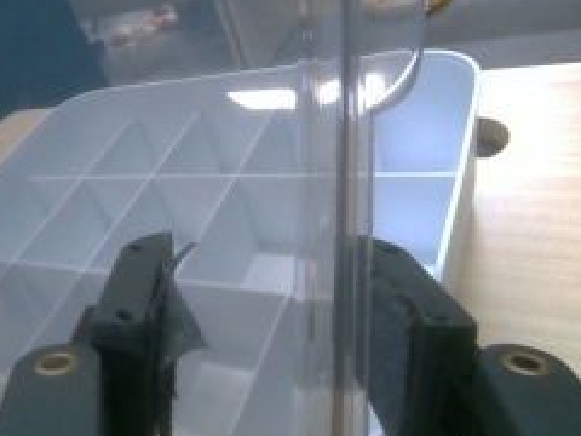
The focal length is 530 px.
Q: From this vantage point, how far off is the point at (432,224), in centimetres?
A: 28.8 centimetres, roughly.
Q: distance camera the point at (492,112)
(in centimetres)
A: That's 37.7 centimetres.
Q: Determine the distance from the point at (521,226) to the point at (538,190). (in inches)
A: Somewhere around 1.2 inches.
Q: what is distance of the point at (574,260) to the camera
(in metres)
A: Roughly 0.281 metres from the viewpoint.
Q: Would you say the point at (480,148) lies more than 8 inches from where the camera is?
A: Yep
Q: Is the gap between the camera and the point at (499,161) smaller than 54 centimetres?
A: Yep
